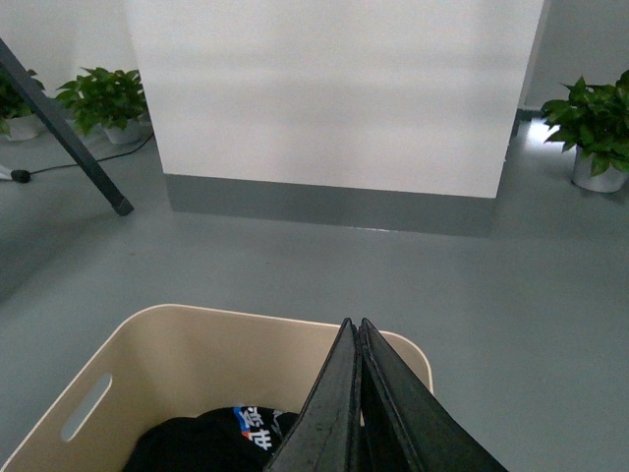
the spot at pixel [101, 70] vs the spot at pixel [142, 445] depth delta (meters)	1.078
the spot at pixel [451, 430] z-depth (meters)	0.064
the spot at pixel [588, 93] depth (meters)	1.204
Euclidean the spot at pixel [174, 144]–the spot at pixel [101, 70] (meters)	0.830
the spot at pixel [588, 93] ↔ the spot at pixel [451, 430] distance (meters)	1.491
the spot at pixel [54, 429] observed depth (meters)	0.372
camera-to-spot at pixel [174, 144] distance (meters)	1.045
